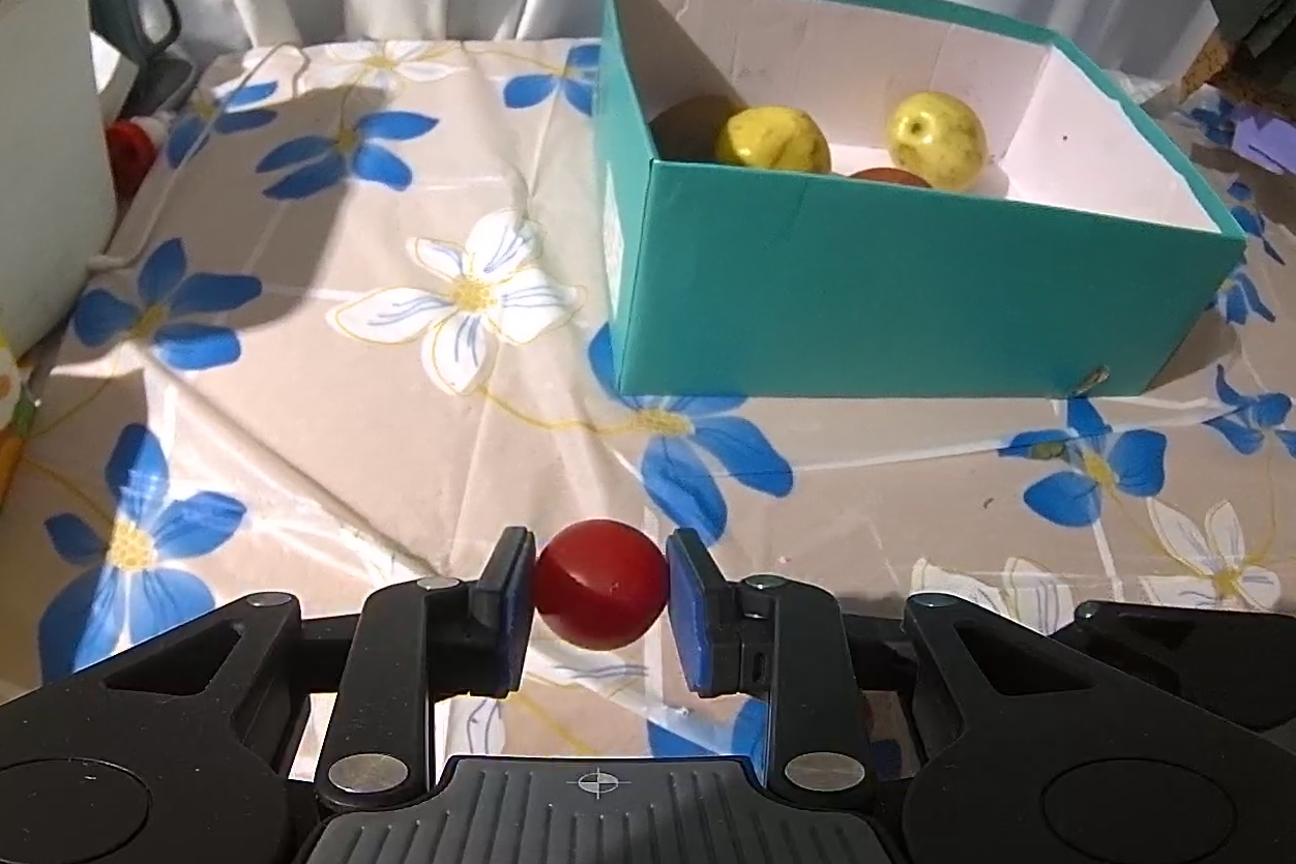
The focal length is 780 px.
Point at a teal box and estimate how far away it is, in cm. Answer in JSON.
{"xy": [1061, 278], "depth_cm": 26.6}
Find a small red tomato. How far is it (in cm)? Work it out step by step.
Position in the image: (601, 576)
Opposite edges: (553, 630), (647, 537)
Size in pixels = √((647 - 553)² + (630 - 537)²) = 132 px
Real size ≈ 2.4 cm
Depth = focal length × real size / size in pixels = 780 × 2.4 / 132 = 14.2 cm
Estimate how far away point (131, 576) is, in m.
0.235
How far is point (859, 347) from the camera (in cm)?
29.3
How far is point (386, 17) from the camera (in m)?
0.488
